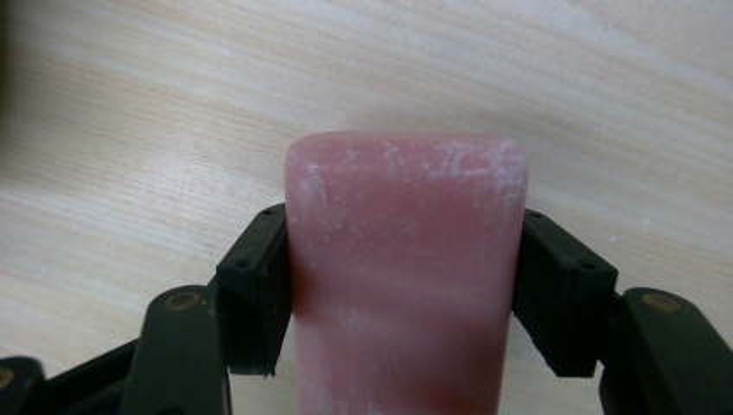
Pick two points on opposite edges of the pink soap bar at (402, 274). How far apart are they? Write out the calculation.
Actual span: about 4.4 cm
Edge pixels: (293, 274), (512, 274)
Apparent span = 512 - 293 = 219 px
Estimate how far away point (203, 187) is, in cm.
12.3
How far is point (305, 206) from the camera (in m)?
0.07
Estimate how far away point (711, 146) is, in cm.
10.5
